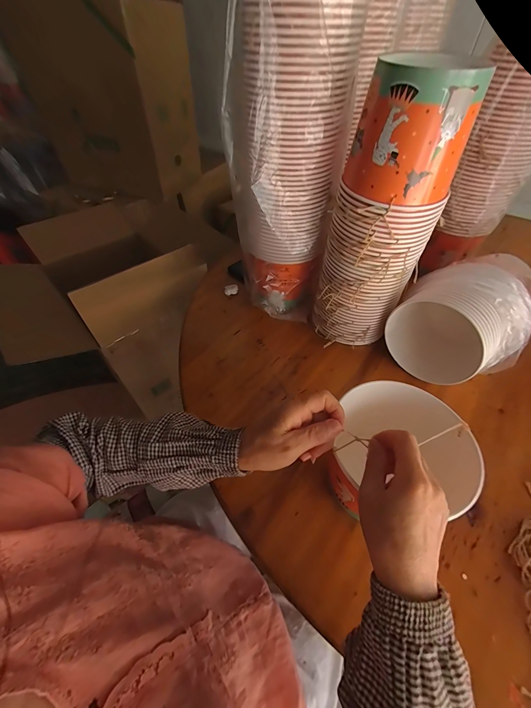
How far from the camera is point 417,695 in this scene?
0.186 m

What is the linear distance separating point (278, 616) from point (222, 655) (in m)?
0.141

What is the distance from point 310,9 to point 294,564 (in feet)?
2.154

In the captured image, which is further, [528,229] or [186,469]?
[528,229]

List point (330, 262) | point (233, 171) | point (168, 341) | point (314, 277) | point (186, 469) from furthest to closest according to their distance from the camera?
point (168, 341)
point (314, 277)
point (330, 262)
point (233, 171)
point (186, 469)

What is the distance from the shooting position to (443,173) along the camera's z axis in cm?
36.7

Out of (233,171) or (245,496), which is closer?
(245,496)

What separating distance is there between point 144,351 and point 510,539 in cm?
91.5

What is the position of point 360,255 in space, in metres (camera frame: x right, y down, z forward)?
(0.151, -0.157, 0.448)

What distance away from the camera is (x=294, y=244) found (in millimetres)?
533

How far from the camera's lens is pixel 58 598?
0.217 metres

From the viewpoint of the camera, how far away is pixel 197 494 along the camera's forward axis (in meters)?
0.594

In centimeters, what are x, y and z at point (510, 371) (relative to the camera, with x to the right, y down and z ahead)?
(48.7, 3.4, 55.6)

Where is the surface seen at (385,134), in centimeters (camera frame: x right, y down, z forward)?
(14.8, -27.0, 34.4)

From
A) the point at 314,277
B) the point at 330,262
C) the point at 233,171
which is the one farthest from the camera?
the point at 314,277

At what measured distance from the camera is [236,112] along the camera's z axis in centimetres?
41.0

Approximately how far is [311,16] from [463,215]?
0.485 m

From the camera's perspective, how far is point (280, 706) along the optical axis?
36.8cm

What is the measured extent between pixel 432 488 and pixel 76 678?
0.972 feet

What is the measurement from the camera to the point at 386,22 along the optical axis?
42.0 centimetres

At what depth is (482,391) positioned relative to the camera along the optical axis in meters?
0.526

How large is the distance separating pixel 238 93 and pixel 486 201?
1.739 ft

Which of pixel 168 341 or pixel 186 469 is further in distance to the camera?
pixel 168 341
